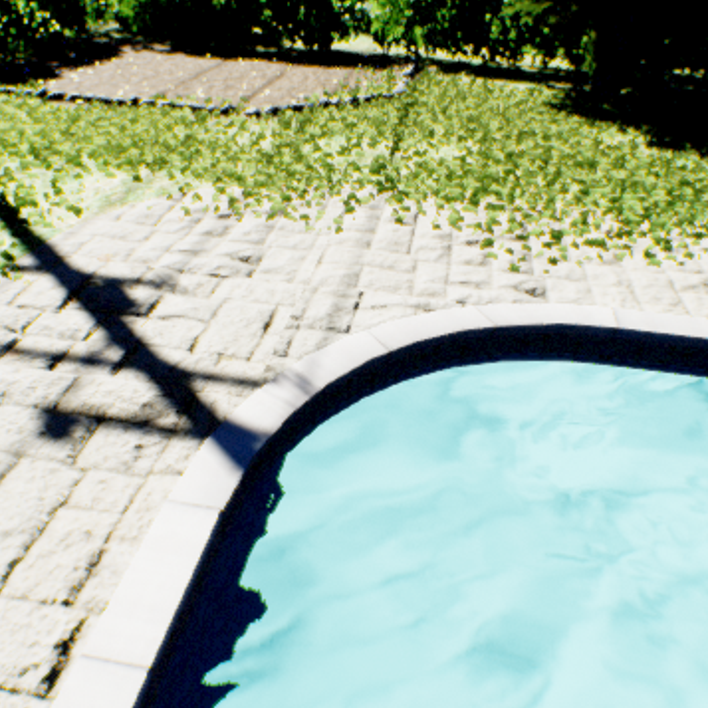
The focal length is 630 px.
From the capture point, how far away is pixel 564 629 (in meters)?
6.00

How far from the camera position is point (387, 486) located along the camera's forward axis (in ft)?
18.0

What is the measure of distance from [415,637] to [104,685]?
4020 mm

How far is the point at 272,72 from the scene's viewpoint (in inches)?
490

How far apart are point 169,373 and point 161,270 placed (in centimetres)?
152

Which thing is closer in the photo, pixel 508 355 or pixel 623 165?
pixel 508 355

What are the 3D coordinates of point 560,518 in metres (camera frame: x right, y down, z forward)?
(2.01, 1.60, 6.20)

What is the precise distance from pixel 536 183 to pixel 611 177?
3.24 ft

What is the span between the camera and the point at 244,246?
5885 millimetres

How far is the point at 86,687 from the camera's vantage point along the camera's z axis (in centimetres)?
250

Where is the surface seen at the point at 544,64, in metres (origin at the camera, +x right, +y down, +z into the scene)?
(3.98, -6.06, 13.14)

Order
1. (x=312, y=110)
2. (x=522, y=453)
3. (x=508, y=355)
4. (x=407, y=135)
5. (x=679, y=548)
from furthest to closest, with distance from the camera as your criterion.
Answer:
(x=312, y=110), (x=407, y=135), (x=679, y=548), (x=522, y=453), (x=508, y=355)

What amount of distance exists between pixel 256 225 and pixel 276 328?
6.35 feet

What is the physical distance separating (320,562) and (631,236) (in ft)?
14.1

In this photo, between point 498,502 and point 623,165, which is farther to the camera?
point 623,165

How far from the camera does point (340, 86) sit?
38.3 feet

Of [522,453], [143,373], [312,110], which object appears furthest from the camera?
[312,110]

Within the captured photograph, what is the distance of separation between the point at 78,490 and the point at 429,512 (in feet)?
11.4

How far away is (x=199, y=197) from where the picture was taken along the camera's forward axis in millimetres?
6747

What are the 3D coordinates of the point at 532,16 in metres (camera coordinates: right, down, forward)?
(2.95, -5.58, 10.39)

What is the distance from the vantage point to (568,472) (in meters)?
5.86

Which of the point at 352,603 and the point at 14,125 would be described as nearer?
the point at 352,603

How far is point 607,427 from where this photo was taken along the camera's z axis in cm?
550
